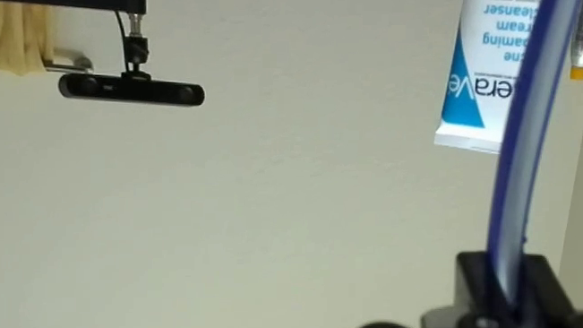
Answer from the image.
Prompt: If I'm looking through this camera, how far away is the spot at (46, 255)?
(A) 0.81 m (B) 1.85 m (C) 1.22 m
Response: (B)

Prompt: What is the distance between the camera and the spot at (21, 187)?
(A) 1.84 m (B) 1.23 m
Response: (A)

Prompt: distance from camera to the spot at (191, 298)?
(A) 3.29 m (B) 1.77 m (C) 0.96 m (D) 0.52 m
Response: (B)

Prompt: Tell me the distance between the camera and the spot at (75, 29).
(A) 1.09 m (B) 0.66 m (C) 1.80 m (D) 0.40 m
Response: (C)

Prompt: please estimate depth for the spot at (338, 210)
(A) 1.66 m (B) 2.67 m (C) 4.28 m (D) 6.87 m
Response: (A)

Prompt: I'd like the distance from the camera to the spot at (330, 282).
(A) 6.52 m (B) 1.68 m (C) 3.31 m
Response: (B)

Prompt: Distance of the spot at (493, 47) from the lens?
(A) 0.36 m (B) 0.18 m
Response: (A)

